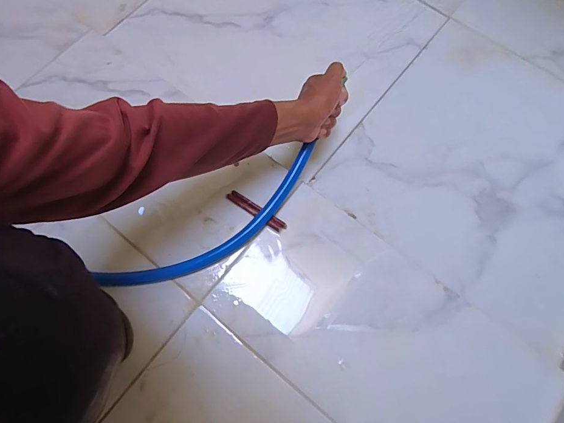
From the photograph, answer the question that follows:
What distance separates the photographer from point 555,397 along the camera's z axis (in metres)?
0.488

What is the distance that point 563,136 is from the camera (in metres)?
0.673

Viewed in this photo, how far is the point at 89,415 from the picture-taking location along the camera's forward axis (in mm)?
158

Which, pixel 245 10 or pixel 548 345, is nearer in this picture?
pixel 548 345

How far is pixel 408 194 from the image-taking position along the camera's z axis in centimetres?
60.9

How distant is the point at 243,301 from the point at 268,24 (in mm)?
542

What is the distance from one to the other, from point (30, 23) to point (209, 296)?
2.047 ft

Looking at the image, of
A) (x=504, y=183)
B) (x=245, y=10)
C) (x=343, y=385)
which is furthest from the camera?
(x=245, y=10)

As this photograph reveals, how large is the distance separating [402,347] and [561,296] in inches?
11.38

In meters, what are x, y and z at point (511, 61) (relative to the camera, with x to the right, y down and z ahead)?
(0.451, -0.297, 0.729)

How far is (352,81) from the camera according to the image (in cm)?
66.4

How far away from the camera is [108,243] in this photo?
0.512 m

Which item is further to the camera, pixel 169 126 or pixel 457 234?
pixel 457 234

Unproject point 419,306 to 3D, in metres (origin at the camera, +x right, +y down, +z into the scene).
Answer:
(0.196, 0.136, 0.519)

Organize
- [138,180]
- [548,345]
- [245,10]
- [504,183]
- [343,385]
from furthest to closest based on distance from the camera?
[245,10]
[504,183]
[548,345]
[343,385]
[138,180]

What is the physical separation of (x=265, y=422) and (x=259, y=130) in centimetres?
37.4

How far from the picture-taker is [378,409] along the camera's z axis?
0.468m

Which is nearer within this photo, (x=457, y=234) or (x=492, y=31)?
(x=457, y=234)

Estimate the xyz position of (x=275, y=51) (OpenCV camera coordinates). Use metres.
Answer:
(-0.014, -0.308, 0.674)

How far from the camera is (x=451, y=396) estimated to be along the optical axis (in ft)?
1.546

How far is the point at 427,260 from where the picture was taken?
560mm

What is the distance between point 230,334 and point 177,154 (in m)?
0.269

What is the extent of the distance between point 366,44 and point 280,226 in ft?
1.403
